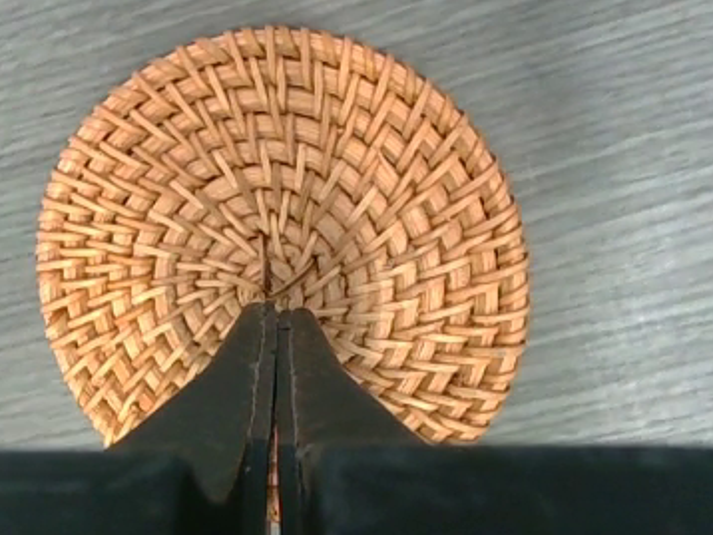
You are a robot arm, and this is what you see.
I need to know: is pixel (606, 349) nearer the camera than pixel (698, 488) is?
No
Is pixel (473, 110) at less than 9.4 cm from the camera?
No
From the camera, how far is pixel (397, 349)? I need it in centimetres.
14.9
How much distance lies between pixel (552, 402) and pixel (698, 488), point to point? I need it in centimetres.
12.9
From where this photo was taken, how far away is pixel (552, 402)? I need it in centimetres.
16.0
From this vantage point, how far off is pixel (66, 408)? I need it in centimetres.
16.5
